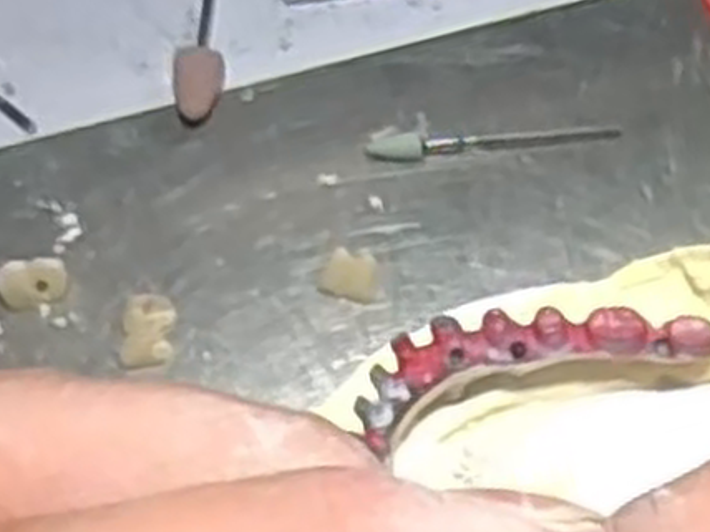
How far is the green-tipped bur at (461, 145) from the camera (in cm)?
24.3
